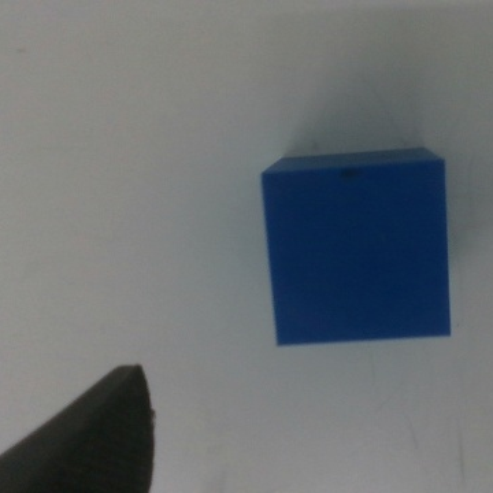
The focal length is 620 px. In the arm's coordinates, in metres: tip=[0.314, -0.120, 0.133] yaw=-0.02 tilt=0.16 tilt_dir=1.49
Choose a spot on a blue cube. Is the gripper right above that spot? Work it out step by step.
Blue cube: at (356, 247)
Where the gripper would land: (338, 319)
Error right in the image: about 0.006 m
Error up in the image: about 0.021 m
Image right, in the arm's axes = (cos(yaw), sin(yaw)) = (cos(-0.02), sin(-0.02)) = (1.000, -0.020)
Image up, in the arm's axes = (-sin(yaw), cos(yaw)) = (0.020, 1.000)
Move = error right * image right + error up * image up = 0.006 * (1.000, -0.020) + 0.021 * (0.020, 1.000) = (0.006, 0.021) m
Target = tip + move = (0.314, -0.120) + (0.006, 0.021) = (0.320, -0.099) m
Distance to move = sqrt(0.006^2 + 0.021^2) = 0.022 m
Lined up (within 0.02 m)? 0.022 >= 0.02, so no
